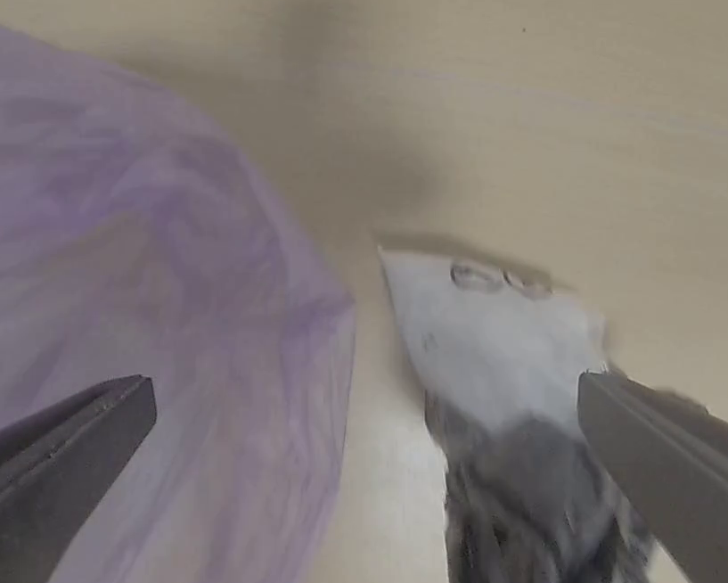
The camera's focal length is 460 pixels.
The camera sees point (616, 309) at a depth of 24.4 cm.
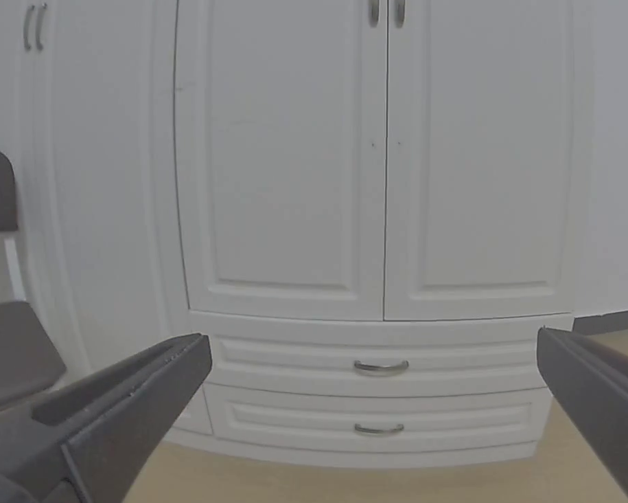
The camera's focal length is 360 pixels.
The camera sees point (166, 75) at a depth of 60.1 cm.
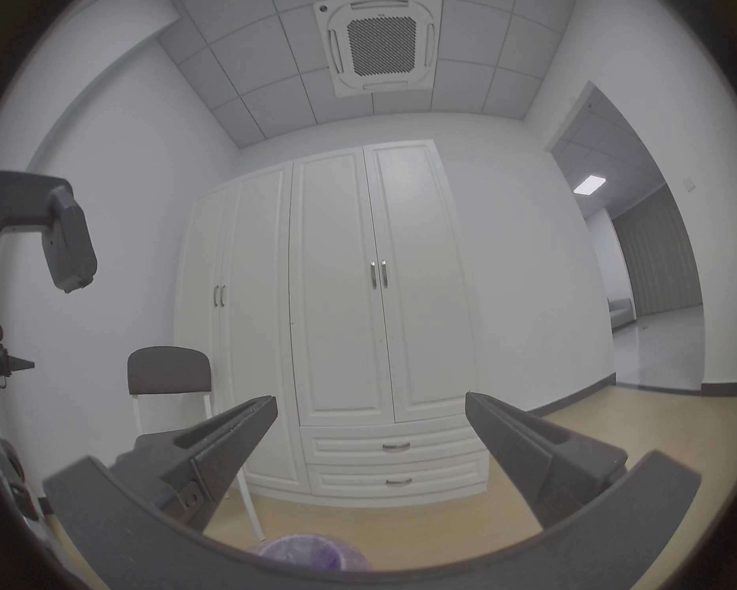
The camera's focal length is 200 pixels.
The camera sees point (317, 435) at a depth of 74.0 cm.
